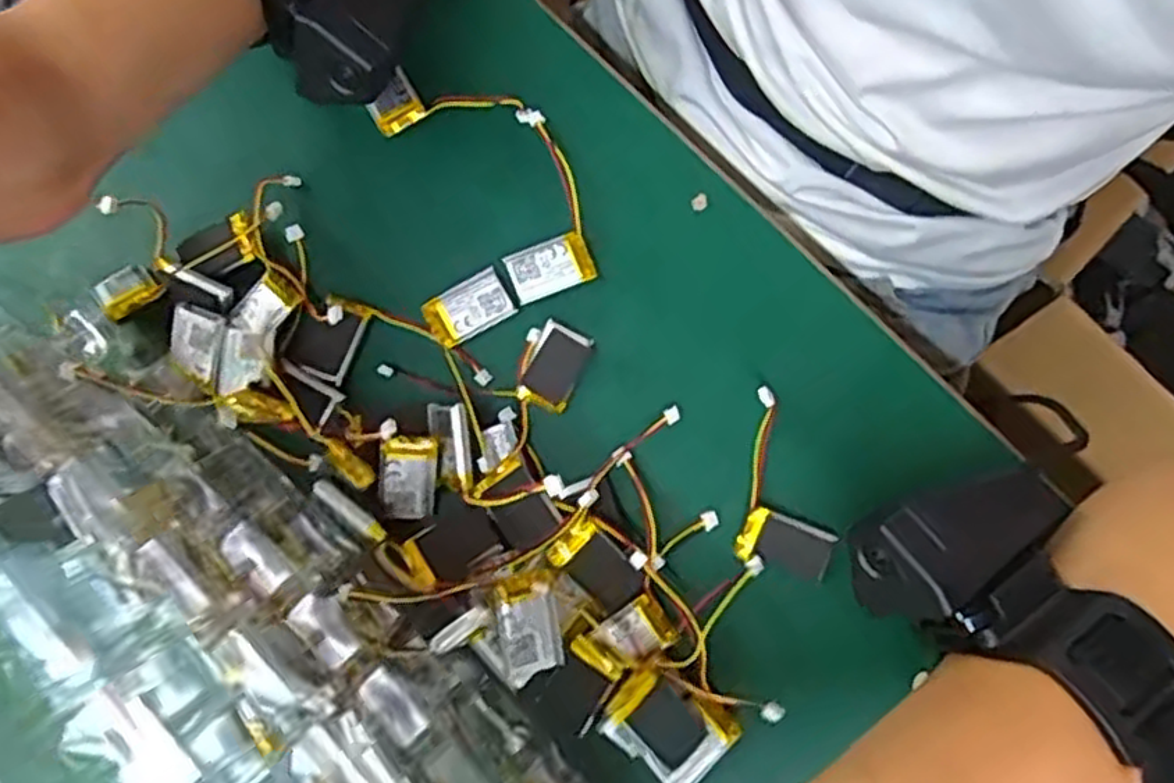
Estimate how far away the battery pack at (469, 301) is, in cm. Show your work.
Opposite edges: (432, 330), (507, 288)
True size ≈ 3.3 cm
Size in pixels = √((507 - 432)² + (330 - 288)²) = 86 px
Focal length ≈ 860 px
Depth = focal length × true size / size in pixels = 860 × 3.3 / 86 = 33.0 cm
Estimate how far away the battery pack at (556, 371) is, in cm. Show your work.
Opposite edges: (568, 327), (530, 403)
True size ≈ 3.2 cm
Size in pixels = √((568 - 530)² + (403 - 327)²) = 85 px
Depth = focal length × true size / size in pixels = 860 × 3.2 / 85 = 32.4 cm
